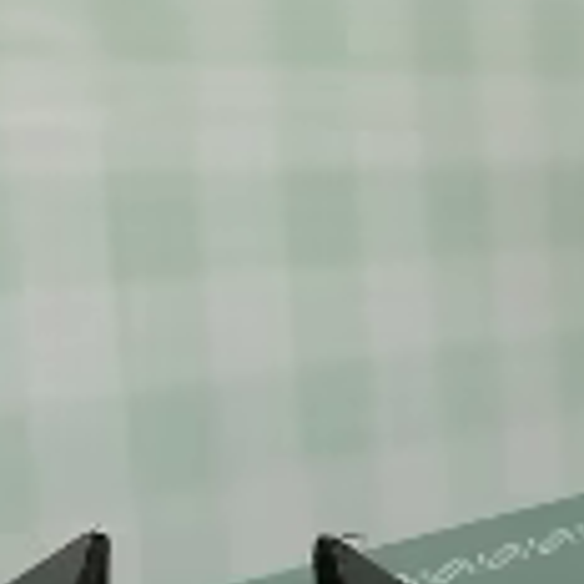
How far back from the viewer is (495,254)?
547 millimetres

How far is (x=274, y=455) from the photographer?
0.465 m

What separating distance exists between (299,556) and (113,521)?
0.086m

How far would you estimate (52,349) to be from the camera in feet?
1.343

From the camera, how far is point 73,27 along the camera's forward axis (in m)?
0.424

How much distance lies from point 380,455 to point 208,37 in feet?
0.590

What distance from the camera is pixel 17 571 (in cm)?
39.5

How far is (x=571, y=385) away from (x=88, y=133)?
271 millimetres

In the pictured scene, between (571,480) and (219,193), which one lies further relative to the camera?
(571,480)

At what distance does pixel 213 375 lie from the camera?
0.450 metres

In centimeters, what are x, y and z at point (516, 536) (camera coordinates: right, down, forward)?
(10.1, 11.1, 54.6)

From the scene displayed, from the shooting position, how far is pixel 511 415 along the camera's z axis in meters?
0.548

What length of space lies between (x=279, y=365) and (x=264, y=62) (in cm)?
11.6

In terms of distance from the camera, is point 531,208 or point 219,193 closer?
point 219,193

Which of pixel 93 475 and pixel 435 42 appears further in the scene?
pixel 435 42

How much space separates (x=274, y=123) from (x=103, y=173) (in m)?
0.080

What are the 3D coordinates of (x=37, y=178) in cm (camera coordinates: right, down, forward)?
(-8.6, -3.8, 41.0)

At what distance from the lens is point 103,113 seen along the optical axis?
42.8 cm

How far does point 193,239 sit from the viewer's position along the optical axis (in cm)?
44.8

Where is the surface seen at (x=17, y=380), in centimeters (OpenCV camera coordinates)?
(-9.2, 2.9, 40.0)

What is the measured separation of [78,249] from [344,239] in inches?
4.78
